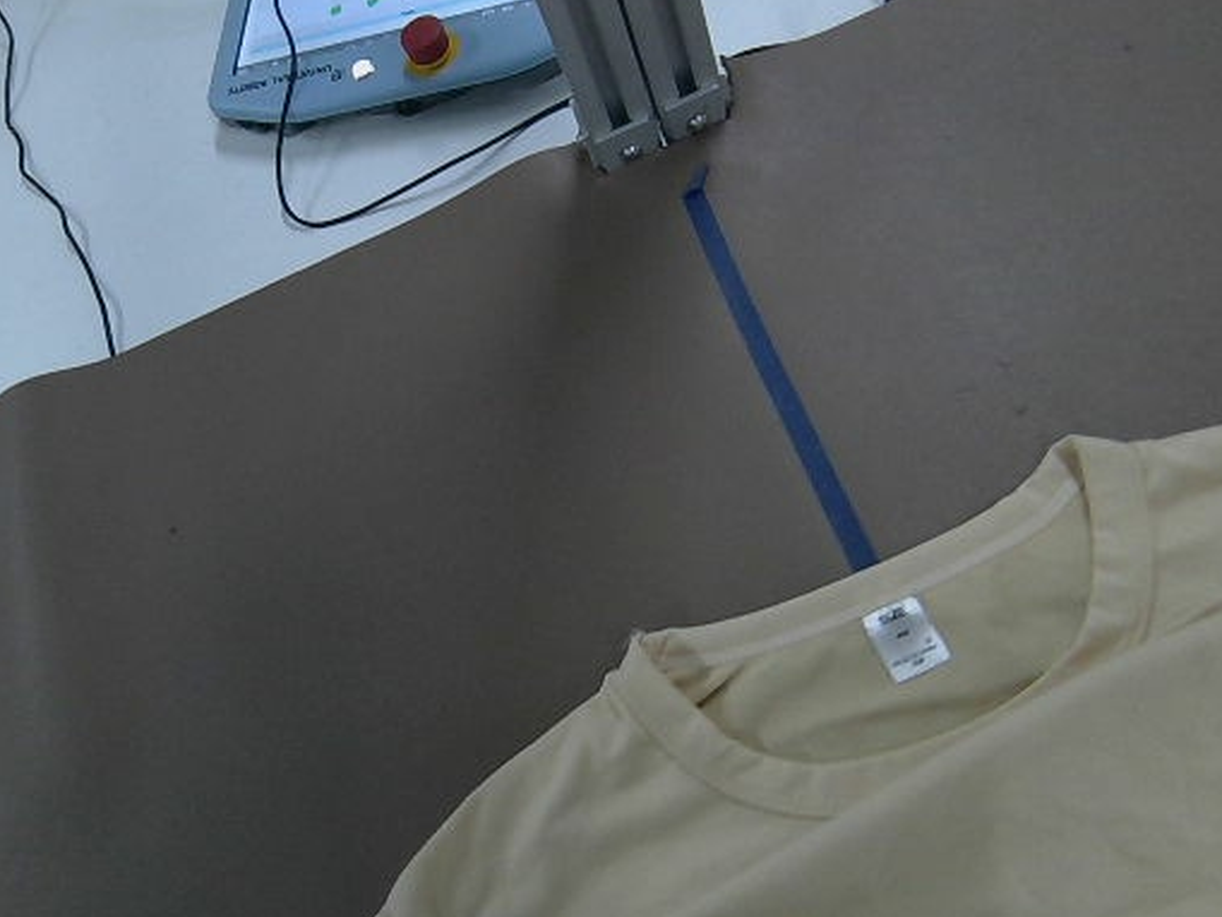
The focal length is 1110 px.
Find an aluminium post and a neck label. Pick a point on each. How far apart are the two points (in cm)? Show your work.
Aluminium post: pixel (620, 13), depth ≈ 44.4 cm
Neck label: pixel (906, 637), depth ≈ 38.7 cm
Difference in the image plane ≈ 25.9 cm
Depth difference = 44.4 - 38.7 = 5.7 cm
Distance = sqrt(difference in the image plane^2 + depth difference^2) = sqrt(25.9^2 + 5.7^2) = 26.5 cm
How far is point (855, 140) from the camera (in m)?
0.482
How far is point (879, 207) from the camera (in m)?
0.464
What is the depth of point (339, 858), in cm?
42.2
